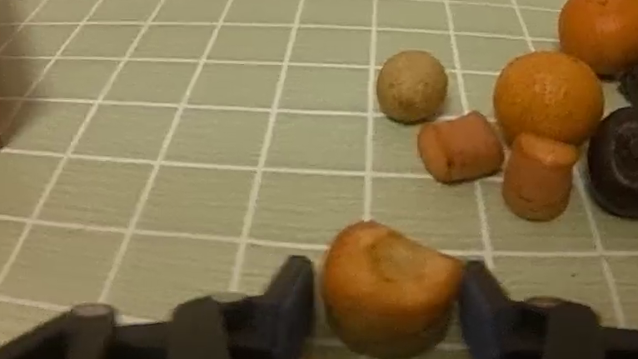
Query: will need to grip the stubby orange fruit chunk, how wide is it
Answer in inches.
Result: 1.4 inches.
Query: Can you tell how far the desk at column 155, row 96 is from the camera in inches?
Result: 9.5 inches.
